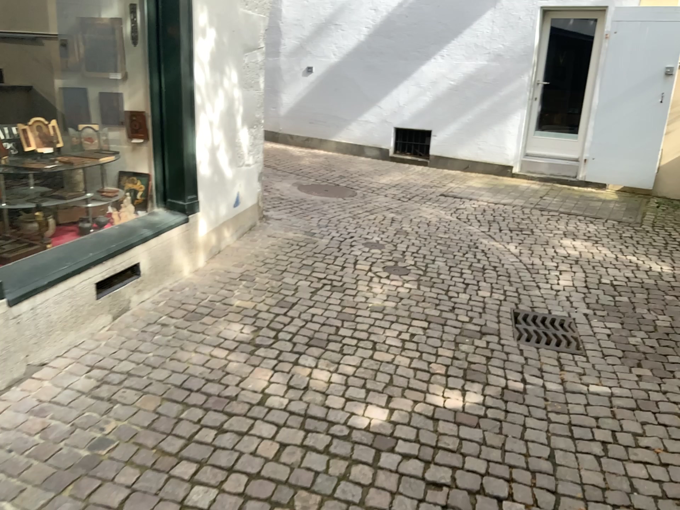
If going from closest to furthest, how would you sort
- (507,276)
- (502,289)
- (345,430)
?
(345,430) → (502,289) → (507,276)

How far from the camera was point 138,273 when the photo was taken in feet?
10.7

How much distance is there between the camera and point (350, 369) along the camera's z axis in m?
2.86

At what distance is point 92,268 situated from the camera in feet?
9.42

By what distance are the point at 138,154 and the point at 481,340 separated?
8.07 feet

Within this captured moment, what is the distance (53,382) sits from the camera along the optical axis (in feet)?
8.14

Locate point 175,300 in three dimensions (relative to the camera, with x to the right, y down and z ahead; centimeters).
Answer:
(-97, 27, 347)

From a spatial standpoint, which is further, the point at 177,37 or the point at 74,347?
the point at 177,37

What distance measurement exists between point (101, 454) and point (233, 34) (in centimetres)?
320

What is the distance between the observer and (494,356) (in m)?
3.15

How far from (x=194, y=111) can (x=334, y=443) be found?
2440mm

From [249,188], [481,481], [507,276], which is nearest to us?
[481,481]

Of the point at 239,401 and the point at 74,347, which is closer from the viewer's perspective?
the point at 239,401

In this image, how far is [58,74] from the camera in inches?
144

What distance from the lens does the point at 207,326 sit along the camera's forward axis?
317 centimetres

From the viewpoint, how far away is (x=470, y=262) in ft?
15.4

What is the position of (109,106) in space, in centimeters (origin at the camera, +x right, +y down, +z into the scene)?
(-145, -96, 365)

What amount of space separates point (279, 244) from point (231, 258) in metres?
0.52

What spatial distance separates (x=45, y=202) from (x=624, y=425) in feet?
10.4

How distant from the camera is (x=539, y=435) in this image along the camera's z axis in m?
2.44

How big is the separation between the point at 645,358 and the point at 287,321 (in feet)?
6.74

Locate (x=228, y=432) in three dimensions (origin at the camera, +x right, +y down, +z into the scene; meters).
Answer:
(-0.42, 0.71, 2.26)
